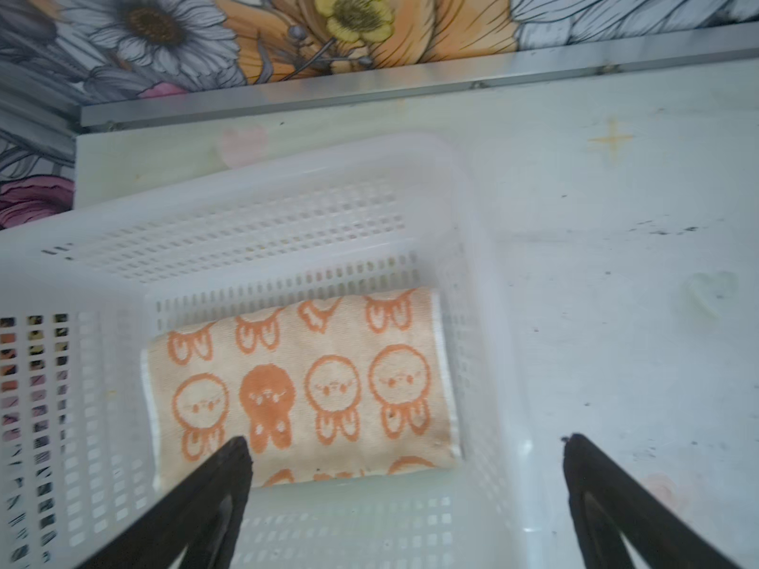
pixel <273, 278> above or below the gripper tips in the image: above
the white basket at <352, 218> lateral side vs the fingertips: left
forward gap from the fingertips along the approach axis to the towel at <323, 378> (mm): 137
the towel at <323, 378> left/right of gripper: left
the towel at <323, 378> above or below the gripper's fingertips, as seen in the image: above
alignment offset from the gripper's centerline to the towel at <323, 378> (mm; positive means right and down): [-67, 100]
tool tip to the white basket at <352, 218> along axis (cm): 17.8
